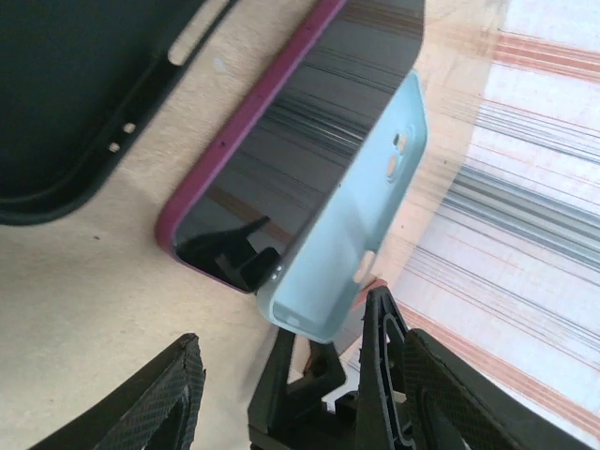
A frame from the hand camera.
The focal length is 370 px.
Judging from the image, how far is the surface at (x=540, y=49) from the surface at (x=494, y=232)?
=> approx. 12.9 inches
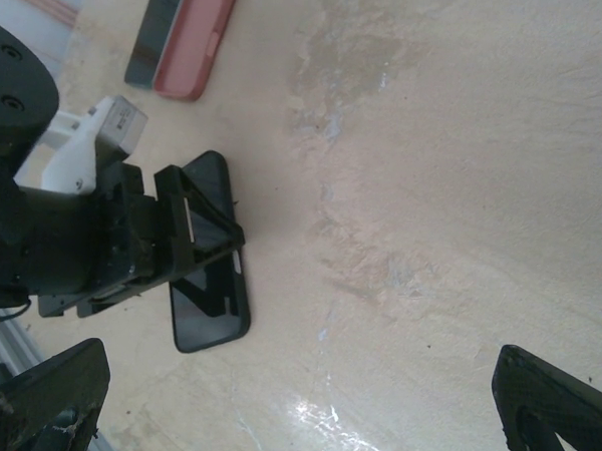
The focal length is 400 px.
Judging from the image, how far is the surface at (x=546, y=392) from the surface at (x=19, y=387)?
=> approx. 3.7 inches
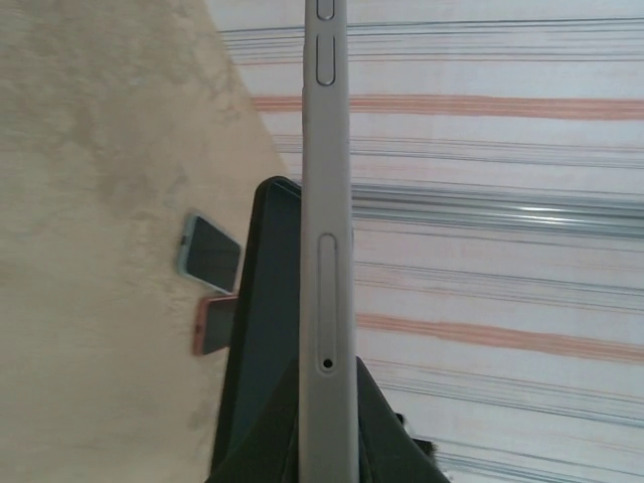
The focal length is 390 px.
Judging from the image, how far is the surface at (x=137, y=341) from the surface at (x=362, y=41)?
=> approx. 16.5 inches
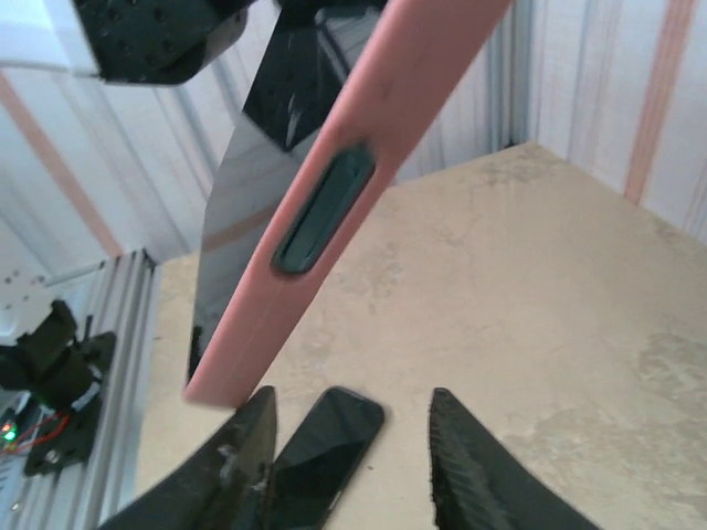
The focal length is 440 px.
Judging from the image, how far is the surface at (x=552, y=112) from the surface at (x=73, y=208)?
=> approx. 32.4 inches
